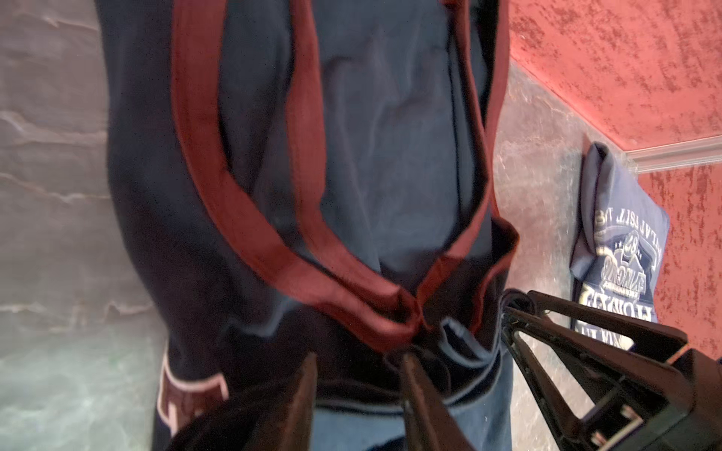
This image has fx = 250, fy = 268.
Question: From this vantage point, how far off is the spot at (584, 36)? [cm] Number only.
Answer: 24.6

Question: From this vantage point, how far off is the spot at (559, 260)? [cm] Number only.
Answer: 30.1

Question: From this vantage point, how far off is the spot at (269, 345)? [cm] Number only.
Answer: 12.0

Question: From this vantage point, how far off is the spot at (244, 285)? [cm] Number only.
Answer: 11.4

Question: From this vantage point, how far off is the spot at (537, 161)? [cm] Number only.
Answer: 27.6

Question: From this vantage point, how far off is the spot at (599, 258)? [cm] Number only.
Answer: 30.6

